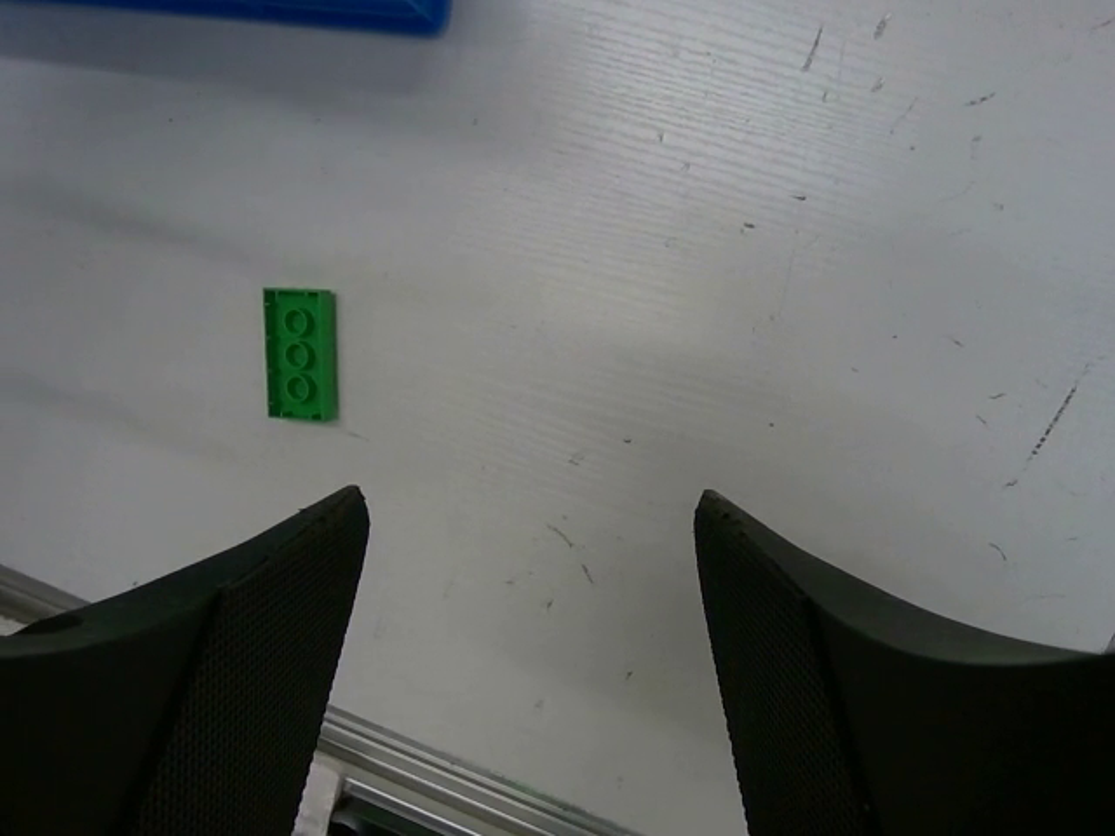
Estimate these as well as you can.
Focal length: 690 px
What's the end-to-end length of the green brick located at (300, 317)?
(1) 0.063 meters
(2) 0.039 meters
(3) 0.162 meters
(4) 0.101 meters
(1)

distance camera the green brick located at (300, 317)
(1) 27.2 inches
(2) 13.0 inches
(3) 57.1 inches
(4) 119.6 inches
(2)

